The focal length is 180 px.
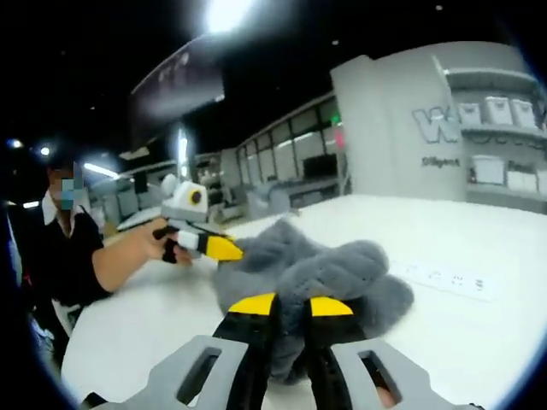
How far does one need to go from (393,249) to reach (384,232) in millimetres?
100

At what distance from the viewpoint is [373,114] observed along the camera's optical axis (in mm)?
2134

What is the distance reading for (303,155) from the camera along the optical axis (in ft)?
13.757

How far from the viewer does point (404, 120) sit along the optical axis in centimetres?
182.1

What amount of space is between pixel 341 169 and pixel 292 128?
220.9cm

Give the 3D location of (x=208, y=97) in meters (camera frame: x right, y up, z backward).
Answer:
(-0.234, 0.358, -0.445)

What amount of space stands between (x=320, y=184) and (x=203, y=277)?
235.4 centimetres

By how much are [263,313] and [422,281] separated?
0.836ft

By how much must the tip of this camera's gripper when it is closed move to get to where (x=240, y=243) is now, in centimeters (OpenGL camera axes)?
(-7.6, 1.0, -13.2)

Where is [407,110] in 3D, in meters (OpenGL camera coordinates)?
(1.644, 1.376, -1.734)

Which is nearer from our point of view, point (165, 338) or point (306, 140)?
point (165, 338)

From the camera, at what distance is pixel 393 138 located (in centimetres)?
204.2

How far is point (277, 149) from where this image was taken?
4.851 meters

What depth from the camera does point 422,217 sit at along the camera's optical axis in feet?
1.480

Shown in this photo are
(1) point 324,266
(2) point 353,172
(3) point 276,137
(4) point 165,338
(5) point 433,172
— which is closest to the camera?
(1) point 324,266

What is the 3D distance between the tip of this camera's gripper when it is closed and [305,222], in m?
0.486

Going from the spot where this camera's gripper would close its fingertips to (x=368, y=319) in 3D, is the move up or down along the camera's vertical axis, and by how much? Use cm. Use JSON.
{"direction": "down", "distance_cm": 5.2}

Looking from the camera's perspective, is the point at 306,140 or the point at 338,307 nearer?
the point at 338,307

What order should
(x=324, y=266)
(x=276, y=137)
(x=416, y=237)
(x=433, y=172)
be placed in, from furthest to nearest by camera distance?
(x=276, y=137) > (x=433, y=172) > (x=416, y=237) > (x=324, y=266)

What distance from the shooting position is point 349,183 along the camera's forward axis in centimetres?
273.0

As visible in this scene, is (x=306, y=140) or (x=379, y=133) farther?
(x=306, y=140)

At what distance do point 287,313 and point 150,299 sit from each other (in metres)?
0.306

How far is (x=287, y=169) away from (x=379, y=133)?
2859 mm

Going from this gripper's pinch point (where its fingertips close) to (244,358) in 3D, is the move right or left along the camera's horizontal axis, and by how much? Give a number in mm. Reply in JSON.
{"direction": "left", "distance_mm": 25}

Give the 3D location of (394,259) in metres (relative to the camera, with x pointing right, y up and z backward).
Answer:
(0.202, -0.085, -0.283)

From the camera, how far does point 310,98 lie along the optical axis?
3.279 meters

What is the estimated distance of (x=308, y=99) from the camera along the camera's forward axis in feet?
10.860
